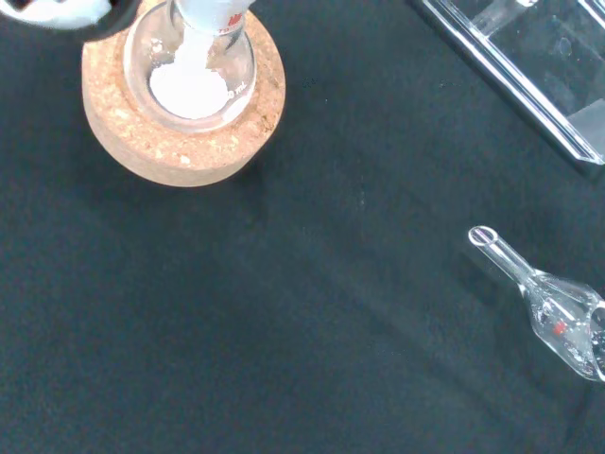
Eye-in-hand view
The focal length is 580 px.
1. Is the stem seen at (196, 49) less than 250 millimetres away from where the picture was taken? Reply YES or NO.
YES
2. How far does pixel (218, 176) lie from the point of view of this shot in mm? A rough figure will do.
241 millimetres
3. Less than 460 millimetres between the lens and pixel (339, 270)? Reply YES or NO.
YES
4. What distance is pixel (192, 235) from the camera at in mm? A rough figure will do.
244 millimetres
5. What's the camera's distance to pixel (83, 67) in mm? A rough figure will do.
215 millimetres
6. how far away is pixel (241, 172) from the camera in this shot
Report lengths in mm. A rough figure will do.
258 millimetres
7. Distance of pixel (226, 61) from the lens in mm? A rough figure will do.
209 millimetres
